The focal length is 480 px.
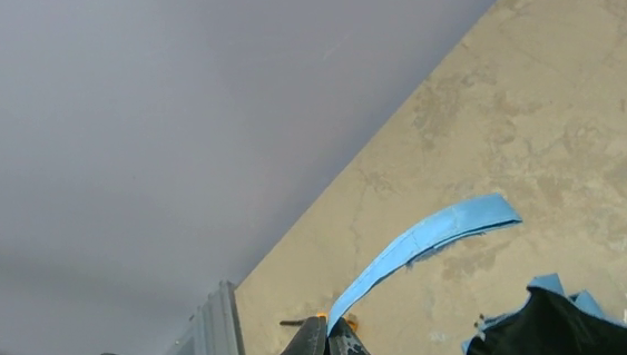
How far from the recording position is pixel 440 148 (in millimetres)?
579

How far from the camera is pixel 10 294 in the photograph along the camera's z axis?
714mm

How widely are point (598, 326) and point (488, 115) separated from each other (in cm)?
31.5

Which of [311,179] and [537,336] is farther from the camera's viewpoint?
[311,179]

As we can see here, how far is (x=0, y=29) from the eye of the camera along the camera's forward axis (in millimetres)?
556

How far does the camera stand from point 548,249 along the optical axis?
40.4cm

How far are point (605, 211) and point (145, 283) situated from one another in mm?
643

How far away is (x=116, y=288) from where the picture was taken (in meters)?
0.754

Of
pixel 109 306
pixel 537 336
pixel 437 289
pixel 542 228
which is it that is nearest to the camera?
pixel 537 336

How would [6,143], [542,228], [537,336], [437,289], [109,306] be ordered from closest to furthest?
[537,336] → [542,228] → [437,289] → [6,143] → [109,306]

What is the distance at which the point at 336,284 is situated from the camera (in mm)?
589

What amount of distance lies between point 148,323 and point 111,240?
0.174 m

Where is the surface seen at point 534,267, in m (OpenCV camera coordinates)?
(0.191, 0.078, 0.405)

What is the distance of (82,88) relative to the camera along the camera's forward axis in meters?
0.605

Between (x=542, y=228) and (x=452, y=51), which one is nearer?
(x=542, y=228)

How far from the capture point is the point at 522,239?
427 mm

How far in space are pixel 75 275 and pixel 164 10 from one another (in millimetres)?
411

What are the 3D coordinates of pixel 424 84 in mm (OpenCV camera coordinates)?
(157, -131, 678)

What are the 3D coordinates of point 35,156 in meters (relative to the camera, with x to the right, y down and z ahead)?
(-0.355, -0.026, 0.631)

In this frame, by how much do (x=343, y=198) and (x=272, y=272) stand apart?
156 millimetres

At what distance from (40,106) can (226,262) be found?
1.124 ft

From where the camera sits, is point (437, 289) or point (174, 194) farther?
point (174, 194)

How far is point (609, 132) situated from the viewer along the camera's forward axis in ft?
1.374
